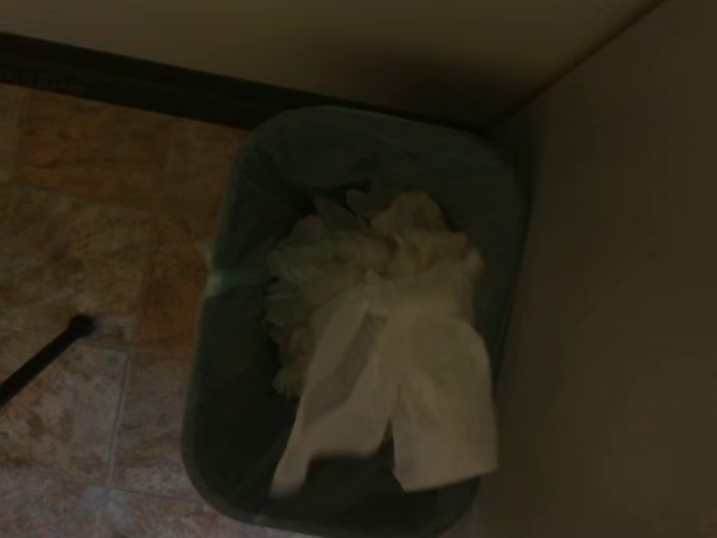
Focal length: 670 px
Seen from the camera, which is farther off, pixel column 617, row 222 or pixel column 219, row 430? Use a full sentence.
Comparing pixel column 219, row 430 and pixel column 617, row 222, the more distant object is pixel column 219, row 430.

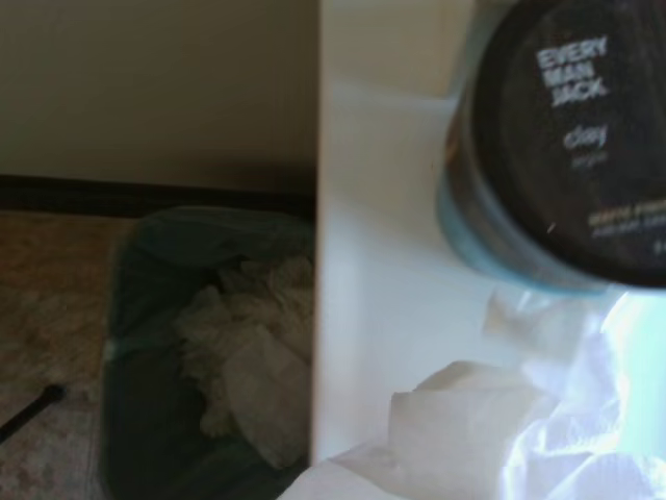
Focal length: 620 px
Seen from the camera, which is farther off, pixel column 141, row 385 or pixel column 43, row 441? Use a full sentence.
Comparing pixel column 43, row 441 and pixel column 141, row 385, the more distant object is pixel column 43, row 441.

